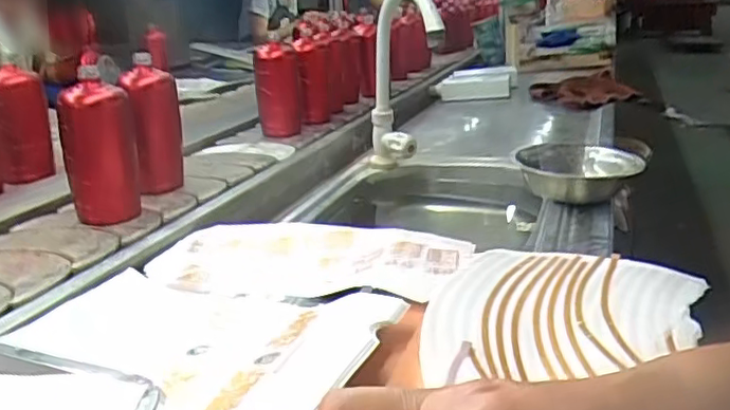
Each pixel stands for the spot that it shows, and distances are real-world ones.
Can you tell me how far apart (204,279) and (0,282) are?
210 millimetres

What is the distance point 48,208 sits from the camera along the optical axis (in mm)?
888

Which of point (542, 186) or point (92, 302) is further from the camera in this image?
point (542, 186)

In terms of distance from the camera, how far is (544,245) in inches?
27.57

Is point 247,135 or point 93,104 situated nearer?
point 93,104

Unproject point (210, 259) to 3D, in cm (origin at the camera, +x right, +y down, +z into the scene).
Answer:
(-17.2, 6.0, 72.8)

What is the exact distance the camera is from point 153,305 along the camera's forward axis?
64.0 centimetres

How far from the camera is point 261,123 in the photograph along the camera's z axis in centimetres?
136.1

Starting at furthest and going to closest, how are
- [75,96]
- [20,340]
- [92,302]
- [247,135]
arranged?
[247,135] → [75,96] → [92,302] → [20,340]

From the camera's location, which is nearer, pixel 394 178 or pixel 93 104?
pixel 93 104

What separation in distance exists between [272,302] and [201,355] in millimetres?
109

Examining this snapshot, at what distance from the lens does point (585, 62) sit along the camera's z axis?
231.6 cm

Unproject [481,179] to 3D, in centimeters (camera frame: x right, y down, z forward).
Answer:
(19.4, -4.3, 109.0)

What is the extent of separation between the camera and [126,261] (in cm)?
70.0

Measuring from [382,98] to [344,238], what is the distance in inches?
23.20

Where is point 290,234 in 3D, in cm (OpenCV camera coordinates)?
(-8.5, 3.3, 74.4)

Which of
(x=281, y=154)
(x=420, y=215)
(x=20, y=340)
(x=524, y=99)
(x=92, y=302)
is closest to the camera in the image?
(x=20, y=340)

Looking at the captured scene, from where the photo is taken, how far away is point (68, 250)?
752 millimetres

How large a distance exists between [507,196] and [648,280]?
498 millimetres

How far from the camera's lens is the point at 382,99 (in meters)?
1.26

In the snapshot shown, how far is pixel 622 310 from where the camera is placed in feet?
1.80

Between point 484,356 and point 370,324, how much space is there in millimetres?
93

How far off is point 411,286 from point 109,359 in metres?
0.28
